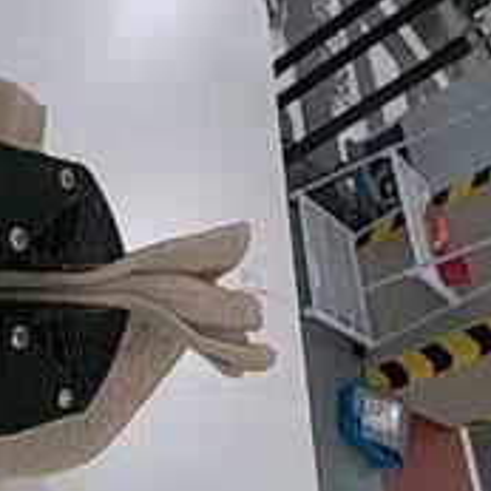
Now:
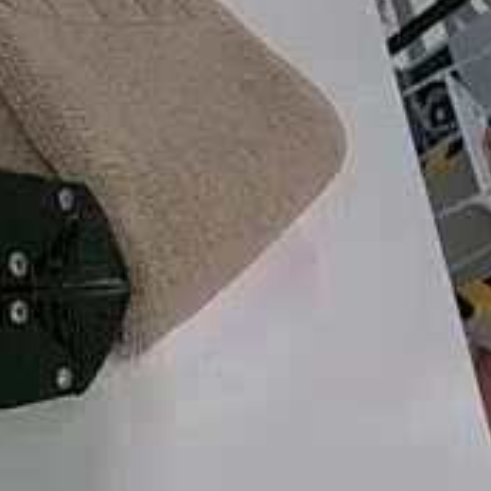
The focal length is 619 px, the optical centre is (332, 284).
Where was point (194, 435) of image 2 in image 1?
out of view
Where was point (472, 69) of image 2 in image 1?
[419, 147]
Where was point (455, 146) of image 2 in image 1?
[399, 218]
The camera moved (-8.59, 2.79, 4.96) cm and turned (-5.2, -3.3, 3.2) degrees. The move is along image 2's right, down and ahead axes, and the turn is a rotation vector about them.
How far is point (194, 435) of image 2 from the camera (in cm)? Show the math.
Match in image 1: out of view, so can't triangulate
Estimated depth ≈ 24.8 cm
